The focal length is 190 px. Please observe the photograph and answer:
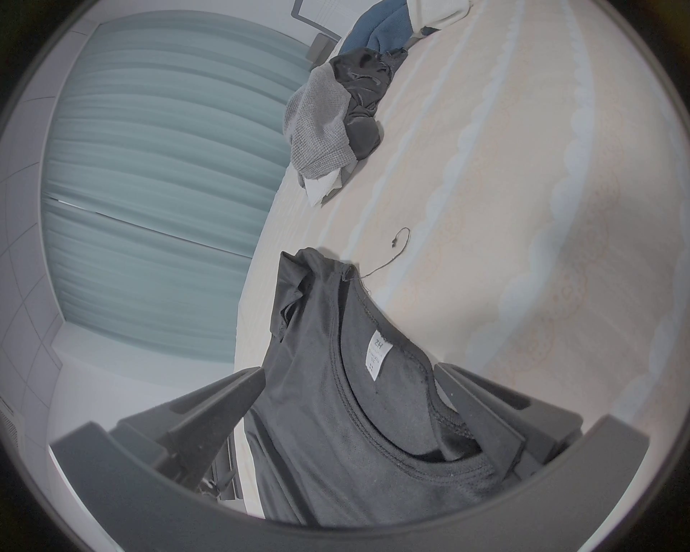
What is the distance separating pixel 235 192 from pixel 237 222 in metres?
0.236

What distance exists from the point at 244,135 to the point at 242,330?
4.104 feet

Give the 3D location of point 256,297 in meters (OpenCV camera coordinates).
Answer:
(-0.315, 0.073, 0.625)

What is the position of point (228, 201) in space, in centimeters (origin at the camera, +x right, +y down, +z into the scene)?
(-86.9, -56.0, 119.0)

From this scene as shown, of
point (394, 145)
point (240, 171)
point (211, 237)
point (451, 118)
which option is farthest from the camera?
point (211, 237)

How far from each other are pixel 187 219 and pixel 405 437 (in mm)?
1701

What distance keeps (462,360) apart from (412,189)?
125mm

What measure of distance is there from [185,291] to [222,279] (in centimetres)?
41.4

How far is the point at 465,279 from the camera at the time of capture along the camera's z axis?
8.9 cm

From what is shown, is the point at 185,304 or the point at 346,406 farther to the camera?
the point at 185,304

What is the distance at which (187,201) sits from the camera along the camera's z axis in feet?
3.463

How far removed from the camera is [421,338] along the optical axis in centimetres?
10.4

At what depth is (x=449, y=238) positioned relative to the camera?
0.335 ft

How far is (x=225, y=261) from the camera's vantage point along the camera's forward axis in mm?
1429

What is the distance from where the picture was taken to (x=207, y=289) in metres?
1.498

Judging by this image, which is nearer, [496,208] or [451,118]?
[496,208]

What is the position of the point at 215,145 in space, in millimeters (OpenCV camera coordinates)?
(-884, -901, 938)

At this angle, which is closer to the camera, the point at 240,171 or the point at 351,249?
the point at 351,249

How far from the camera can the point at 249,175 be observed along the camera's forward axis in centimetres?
115.0

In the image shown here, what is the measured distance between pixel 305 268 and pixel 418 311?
0.514 feet

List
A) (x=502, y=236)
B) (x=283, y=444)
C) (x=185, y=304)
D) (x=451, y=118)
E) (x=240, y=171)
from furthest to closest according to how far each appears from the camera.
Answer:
(x=185, y=304) > (x=240, y=171) > (x=283, y=444) > (x=451, y=118) > (x=502, y=236)

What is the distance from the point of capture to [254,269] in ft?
2.888

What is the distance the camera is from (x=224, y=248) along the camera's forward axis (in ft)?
4.484
